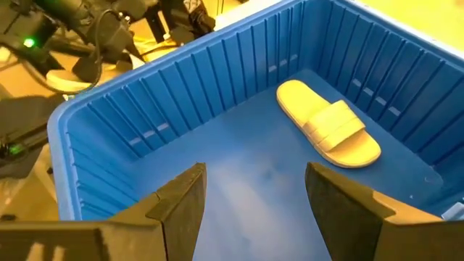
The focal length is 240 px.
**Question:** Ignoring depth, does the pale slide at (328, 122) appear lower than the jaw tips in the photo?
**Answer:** no

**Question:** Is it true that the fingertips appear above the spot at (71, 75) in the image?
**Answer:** no

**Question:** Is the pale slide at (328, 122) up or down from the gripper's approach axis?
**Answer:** down

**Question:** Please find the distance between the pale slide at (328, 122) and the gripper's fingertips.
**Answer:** 366 millimeters

